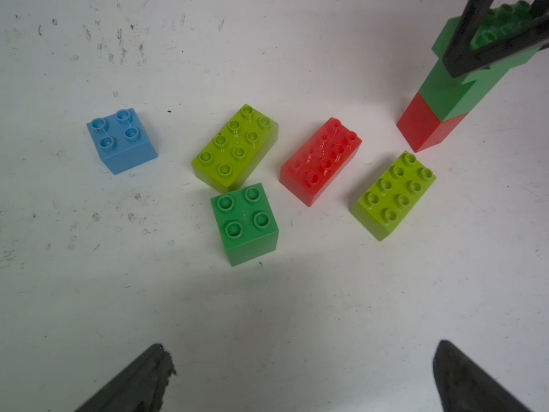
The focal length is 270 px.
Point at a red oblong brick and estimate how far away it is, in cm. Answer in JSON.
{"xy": [319, 161], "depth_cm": 20.0}
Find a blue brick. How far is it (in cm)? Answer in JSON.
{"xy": [121, 141], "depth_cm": 18.3}
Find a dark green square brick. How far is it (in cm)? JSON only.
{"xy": [244, 221], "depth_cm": 15.3}
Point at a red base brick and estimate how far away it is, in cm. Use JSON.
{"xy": [420, 124], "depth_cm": 22.3}
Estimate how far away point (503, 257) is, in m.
0.212
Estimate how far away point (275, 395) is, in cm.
15.5
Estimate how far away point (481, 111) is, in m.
0.273
